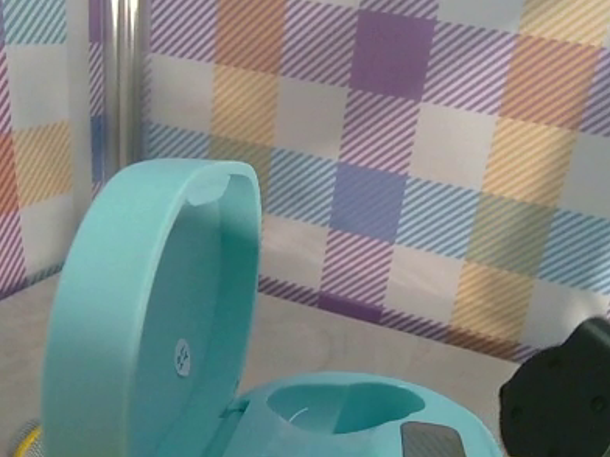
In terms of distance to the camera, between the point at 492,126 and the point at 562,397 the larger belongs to the point at 492,126.
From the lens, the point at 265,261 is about 837 millimetres away.
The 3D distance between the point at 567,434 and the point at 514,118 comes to 509 millimetres.
